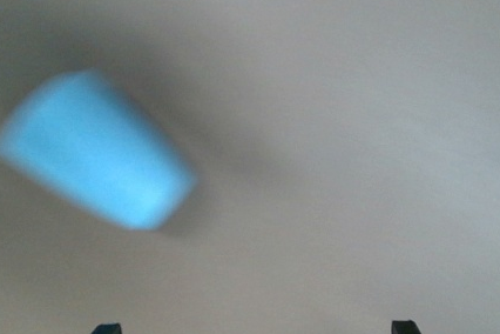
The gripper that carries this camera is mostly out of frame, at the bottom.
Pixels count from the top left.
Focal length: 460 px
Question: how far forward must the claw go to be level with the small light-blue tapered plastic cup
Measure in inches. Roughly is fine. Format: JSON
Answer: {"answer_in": 5}

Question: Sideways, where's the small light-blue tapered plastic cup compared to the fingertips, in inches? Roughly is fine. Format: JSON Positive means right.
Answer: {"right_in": -5}

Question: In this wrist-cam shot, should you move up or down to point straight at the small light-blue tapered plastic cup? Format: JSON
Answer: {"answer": "up"}

